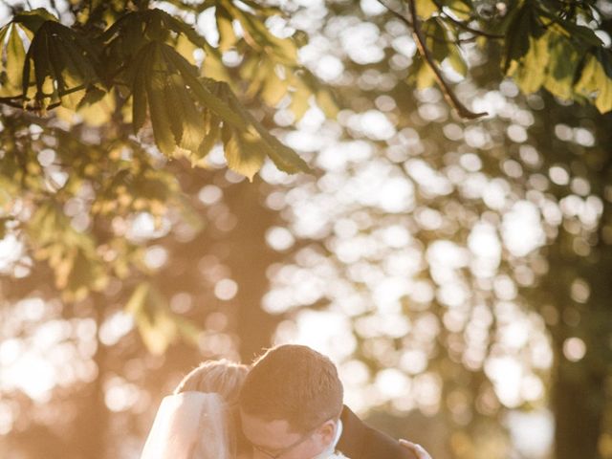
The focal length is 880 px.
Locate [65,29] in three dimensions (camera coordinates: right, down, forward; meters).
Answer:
(-0.97, -0.81, 3.55)

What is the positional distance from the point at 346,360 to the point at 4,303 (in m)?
6.54

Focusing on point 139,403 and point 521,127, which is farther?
point 139,403

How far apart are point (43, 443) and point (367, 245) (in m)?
9.46

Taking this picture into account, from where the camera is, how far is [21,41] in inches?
159

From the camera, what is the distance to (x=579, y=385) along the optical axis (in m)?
15.4

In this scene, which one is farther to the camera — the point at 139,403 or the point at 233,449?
the point at 139,403

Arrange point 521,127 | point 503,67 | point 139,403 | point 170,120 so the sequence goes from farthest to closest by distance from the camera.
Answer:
point 139,403 > point 521,127 > point 503,67 > point 170,120

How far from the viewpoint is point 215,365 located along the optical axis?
4.22 metres

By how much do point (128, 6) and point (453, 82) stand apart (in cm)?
1069

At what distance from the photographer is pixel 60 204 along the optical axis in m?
6.48

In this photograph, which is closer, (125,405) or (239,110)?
(239,110)

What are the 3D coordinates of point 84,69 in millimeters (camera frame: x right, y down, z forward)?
(-883, -639, 3502)

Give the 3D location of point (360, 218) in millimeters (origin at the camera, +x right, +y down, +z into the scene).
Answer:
(1036, -211, 16844)

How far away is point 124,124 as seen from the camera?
25.7 ft

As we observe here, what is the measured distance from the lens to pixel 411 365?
17.1 metres

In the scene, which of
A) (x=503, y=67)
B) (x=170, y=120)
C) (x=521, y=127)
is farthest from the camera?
(x=521, y=127)

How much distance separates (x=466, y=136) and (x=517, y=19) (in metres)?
11.5

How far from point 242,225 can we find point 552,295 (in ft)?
19.3

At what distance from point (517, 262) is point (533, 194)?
4.77 ft

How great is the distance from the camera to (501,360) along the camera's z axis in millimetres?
17000

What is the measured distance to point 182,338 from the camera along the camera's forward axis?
685 inches

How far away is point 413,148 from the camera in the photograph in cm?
1575
